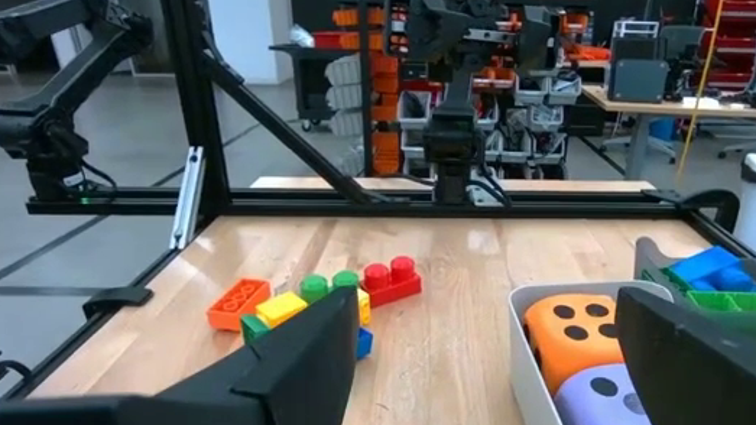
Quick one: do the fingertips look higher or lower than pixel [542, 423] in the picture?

higher

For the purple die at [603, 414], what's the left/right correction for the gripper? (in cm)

right by 7.7

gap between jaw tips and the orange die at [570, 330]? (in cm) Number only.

24.3

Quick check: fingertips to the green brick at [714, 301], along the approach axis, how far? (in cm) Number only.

24.9

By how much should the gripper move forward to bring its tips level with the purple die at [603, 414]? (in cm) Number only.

11.2

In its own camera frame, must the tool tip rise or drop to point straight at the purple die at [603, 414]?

down

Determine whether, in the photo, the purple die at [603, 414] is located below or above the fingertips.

below

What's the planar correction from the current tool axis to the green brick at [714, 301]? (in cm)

right by 21.5 and down by 14.1

